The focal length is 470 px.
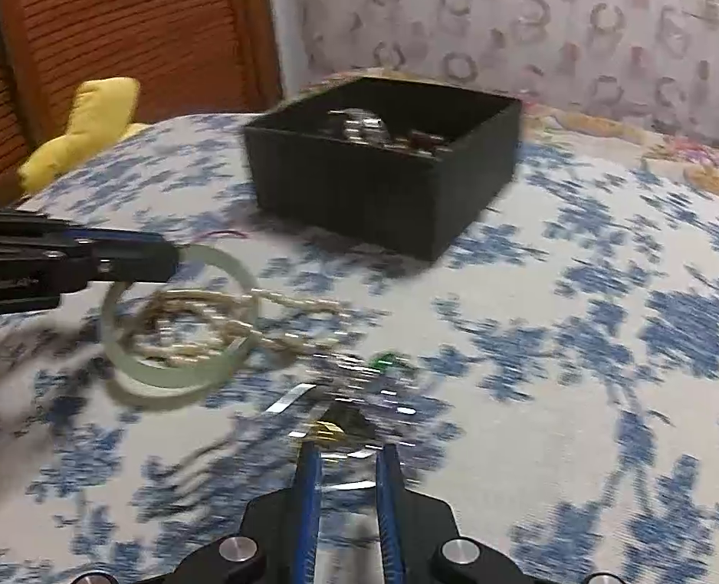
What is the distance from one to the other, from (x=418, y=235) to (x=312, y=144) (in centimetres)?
7.2

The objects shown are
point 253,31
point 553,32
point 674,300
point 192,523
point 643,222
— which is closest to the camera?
point 192,523

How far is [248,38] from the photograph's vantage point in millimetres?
1261

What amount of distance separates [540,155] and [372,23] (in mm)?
2006

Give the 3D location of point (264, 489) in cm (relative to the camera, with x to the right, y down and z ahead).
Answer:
(-3.2, 6.6, 14.6)

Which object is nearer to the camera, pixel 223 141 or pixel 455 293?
pixel 455 293

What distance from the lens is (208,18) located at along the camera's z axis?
108.9 centimetres

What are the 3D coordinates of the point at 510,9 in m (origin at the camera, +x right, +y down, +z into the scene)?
(0.640, -1.220, 1.681)

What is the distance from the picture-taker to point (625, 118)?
174.2 cm

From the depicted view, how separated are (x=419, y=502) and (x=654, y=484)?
10.3 centimetres

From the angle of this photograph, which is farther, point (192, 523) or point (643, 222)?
point (643, 222)

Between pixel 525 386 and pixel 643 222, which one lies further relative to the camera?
pixel 643 222

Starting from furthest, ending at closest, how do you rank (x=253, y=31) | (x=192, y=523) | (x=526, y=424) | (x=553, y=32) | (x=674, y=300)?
1. (x=553, y=32)
2. (x=253, y=31)
3. (x=674, y=300)
4. (x=526, y=424)
5. (x=192, y=523)

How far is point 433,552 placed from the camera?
0.248ft

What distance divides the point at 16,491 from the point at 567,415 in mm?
222

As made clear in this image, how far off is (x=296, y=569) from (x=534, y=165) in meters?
0.327

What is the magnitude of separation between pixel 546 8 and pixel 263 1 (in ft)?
4.156

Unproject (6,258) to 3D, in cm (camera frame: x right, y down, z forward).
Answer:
(-10.6, -1.3, 11.3)

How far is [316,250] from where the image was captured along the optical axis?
0.254 meters

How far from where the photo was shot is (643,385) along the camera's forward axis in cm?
16.7

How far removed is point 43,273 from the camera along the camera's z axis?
0.124 meters

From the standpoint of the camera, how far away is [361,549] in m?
0.128

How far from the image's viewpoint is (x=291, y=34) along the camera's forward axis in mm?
2141
